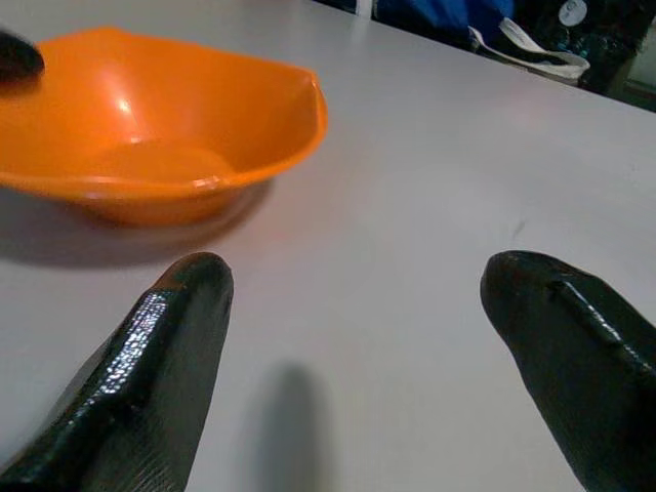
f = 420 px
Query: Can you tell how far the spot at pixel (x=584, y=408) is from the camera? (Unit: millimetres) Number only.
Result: 70
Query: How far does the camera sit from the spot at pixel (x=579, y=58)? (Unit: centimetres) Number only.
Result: 69.4
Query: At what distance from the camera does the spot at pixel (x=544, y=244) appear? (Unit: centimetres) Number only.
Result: 25.6
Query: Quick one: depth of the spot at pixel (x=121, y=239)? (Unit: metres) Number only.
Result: 0.204
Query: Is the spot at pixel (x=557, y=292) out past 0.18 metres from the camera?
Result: nope
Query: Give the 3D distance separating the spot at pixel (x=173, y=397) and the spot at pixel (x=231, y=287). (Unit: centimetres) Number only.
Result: 3.9
